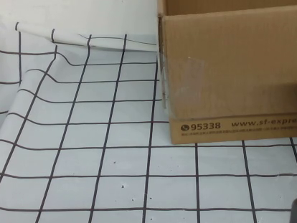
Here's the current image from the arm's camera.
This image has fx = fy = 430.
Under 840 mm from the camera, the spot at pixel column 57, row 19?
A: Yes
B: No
A
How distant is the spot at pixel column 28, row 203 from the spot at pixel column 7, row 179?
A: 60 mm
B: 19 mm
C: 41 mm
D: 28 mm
C
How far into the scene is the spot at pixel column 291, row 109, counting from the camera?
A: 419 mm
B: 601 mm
A
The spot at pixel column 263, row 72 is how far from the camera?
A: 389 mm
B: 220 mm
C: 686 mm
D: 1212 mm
A
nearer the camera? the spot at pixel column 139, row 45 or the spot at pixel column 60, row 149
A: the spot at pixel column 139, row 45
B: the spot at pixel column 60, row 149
B
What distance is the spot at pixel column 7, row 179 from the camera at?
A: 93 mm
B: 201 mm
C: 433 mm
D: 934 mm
C
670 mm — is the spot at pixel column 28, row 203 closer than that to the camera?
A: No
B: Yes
B
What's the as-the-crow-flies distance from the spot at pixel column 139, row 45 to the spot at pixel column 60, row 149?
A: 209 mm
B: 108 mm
A
